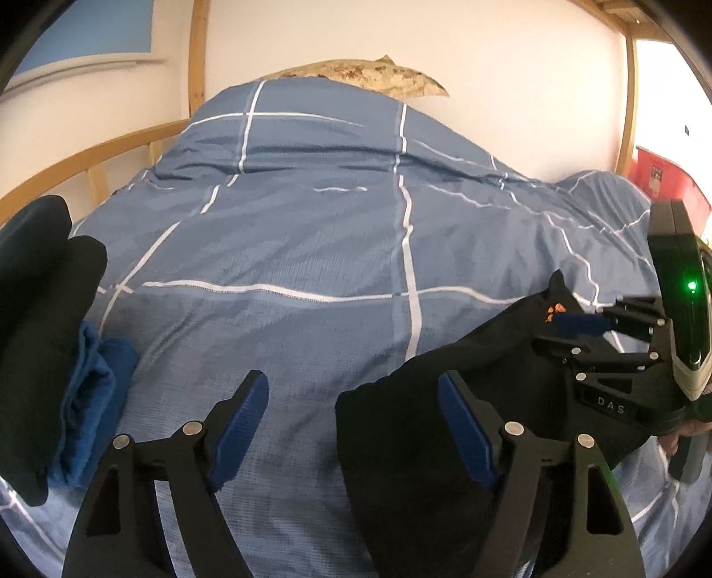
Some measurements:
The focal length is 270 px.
Input: Find the distance between point column 487, row 182 and the camera.
A. 61.4 cm
B. 29.7 cm
Output: A. 61.4 cm
Input: Along the viewing direction, how far away is point column 526, row 296?
A. 13.5 cm
B. 53.1 cm
C. 26.7 cm
D. 105.4 cm
Output: C. 26.7 cm
Input: which one closer to camera, point column 301, row 521 or point column 405, row 183?
A. point column 405, row 183
B. point column 301, row 521
Output: B. point column 301, row 521
Input: the depth at point column 491, row 262?
A. 62.0 cm
B. 28.9 cm
Output: B. 28.9 cm
Input: Please determine how far apart point column 405, row 183 and point column 526, row 296 are.
A. 31.0 cm
B. 18.2 cm
C. 52.8 cm
Output: A. 31.0 cm
Input: please estimate depth for point column 397, row 274
A. 27.3 cm
B. 50.5 cm
Output: A. 27.3 cm
